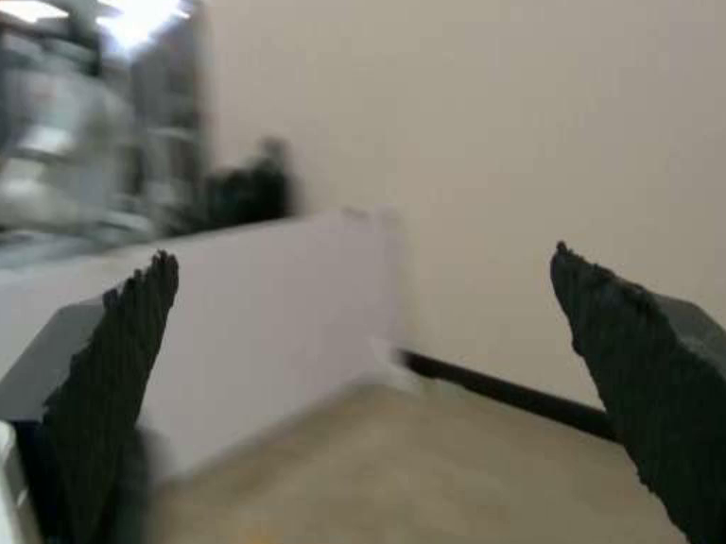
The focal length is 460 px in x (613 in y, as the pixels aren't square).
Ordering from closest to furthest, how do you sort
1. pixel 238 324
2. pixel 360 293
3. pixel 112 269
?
pixel 112 269, pixel 238 324, pixel 360 293

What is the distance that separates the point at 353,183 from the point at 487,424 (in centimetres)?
71.4

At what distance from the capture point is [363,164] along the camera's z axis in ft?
4.909

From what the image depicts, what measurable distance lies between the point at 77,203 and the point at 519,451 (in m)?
1.242

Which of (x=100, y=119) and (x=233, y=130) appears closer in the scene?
(x=100, y=119)

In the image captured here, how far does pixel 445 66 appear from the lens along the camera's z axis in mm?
1237

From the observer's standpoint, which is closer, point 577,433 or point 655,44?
point 655,44

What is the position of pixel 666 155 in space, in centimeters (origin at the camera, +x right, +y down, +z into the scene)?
(59.1, -17.1, 93.8)

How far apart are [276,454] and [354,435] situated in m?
0.199

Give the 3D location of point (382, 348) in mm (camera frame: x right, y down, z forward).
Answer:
(60, 184, 1500)

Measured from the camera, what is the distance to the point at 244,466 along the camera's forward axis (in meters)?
1.059

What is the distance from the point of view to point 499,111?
1157 mm

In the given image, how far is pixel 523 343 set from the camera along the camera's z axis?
3.965 ft

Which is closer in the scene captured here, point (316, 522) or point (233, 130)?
point (316, 522)

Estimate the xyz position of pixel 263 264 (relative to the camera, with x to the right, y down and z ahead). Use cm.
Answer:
(-25.2, -1.4, 114.4)

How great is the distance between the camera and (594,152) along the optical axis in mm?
1025

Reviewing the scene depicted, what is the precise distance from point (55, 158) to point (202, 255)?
526 millimetres

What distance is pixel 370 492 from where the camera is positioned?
964 mm

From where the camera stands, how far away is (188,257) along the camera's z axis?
0.996 meters

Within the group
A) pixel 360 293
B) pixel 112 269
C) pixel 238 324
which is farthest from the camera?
pixel 360 293

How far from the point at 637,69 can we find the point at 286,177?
1190 millimetres

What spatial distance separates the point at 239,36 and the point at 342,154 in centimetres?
70.1

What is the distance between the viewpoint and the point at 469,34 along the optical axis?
1177 mm
